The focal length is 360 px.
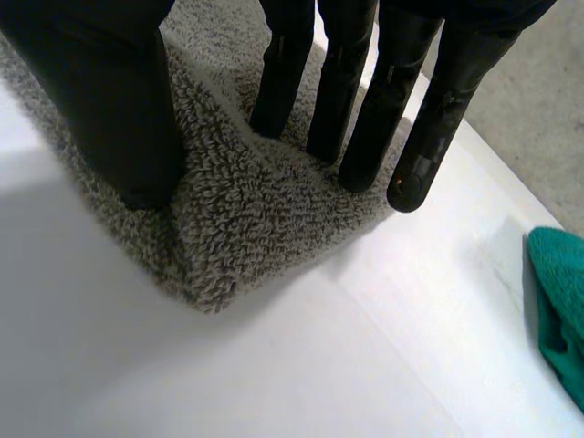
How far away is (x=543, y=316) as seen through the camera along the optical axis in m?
0.266

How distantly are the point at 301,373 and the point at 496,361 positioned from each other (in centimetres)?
14.1

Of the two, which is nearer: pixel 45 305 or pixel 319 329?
pixel 45 305

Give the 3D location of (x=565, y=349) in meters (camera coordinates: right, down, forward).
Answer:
(0.174, 0.084, 0.224)

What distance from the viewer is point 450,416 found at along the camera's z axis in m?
0.155

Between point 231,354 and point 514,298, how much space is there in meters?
0.242

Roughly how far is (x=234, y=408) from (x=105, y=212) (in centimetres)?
6.8

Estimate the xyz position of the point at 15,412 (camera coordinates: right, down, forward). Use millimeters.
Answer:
(-59, 42, 77)

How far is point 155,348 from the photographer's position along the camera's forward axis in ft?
0.328

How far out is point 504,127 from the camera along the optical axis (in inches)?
22.42

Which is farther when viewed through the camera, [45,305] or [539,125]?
[539,125]

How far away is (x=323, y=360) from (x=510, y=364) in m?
0.144

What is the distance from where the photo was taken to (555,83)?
518 mm

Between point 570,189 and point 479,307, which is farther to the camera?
point 570,189

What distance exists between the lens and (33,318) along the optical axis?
0.088 metres

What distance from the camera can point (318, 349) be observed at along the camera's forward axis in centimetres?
13.3

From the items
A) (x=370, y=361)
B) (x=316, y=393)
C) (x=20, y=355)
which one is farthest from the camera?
(x=370, y=361)

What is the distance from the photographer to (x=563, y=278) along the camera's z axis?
0.255 meters

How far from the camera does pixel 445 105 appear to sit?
0.108m

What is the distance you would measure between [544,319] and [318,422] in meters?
0.231

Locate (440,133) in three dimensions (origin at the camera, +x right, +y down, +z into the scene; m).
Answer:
(0.047, -0.026, 0.111)

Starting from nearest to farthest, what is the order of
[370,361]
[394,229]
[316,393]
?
[316,393] < [370,361] < [394,229]
